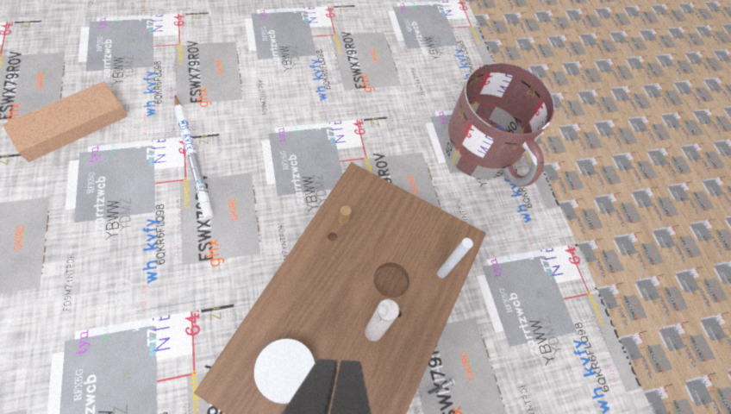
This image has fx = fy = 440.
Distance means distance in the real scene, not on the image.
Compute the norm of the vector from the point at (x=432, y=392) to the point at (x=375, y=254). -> around 11 centimetres
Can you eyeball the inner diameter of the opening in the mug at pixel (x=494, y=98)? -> around 8 centimetres
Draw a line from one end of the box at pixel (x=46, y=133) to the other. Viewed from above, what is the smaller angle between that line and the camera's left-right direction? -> around 39 degrees
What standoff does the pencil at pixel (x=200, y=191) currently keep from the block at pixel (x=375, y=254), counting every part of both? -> around 8 centimetres
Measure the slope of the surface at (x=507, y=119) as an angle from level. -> around 87 degrees
